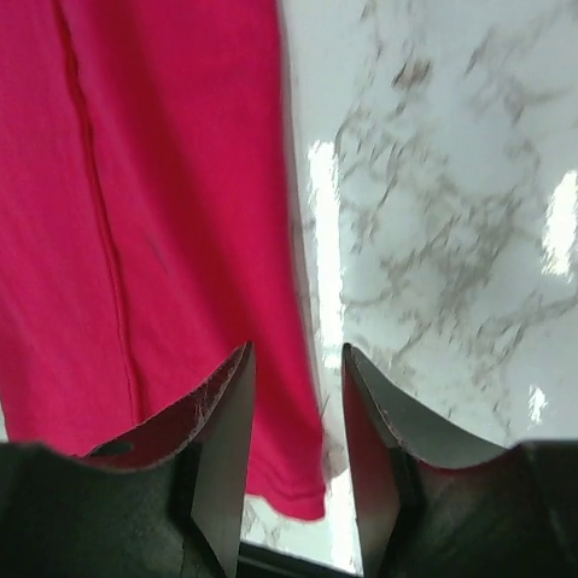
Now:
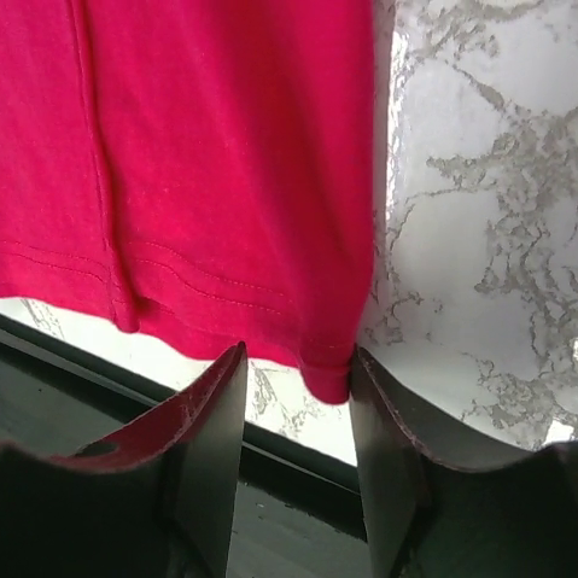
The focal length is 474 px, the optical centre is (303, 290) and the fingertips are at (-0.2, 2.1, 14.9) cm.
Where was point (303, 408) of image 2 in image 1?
[279, 524]
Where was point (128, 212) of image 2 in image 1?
[150, 401]
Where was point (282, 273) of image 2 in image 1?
[259, 439]
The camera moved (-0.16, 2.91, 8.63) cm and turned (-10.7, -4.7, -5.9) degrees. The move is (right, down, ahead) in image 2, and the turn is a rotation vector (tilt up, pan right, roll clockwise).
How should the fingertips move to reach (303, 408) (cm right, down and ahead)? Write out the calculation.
In image 1: (279, 524)
Lens distortion: small, but the point shifts too little to triangulate reliably
Estimated depth ≈ 17.4 cm
Right of the camera = (x - centre x) · depth / focal length = (303 - 303) · 17.4 / 474 = 0.0 cm
Down from the camera = (y - centre y) · depth / focal length = (408 - 290) · 17.4 / 474 = 4.3 cm
Offset = (right, down, depth) - fingertips = (0.0, 4.3, 17.4) - (-0.2, 2.1, 14.9) = (0.2, 2.2, 2.5) cm
Would closing now pinch that exact spot? no
